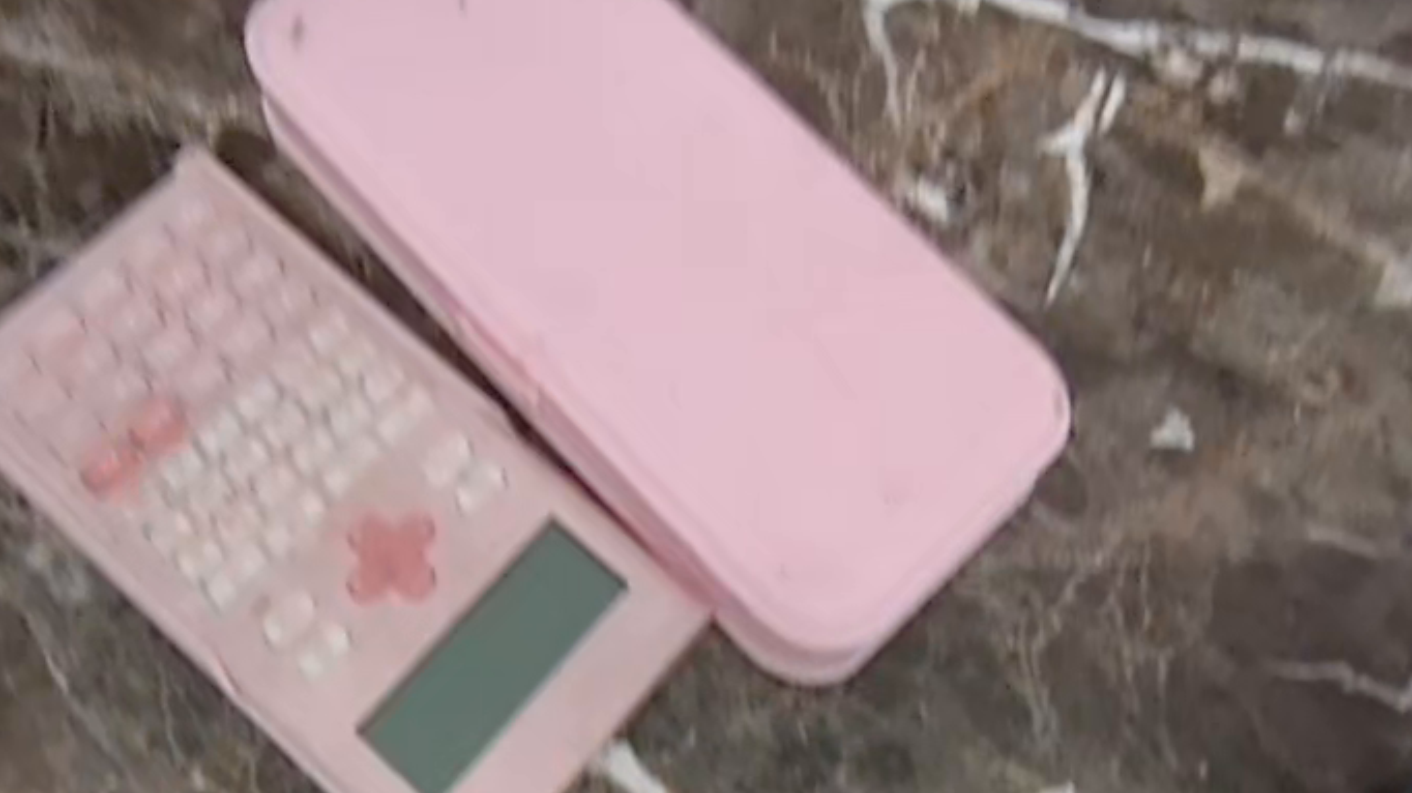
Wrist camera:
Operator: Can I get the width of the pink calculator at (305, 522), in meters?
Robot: 0.080 m
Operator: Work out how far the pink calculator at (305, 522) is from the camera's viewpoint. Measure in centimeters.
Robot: 29.4 cm
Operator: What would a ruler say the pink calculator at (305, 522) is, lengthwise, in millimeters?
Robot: 159 mm
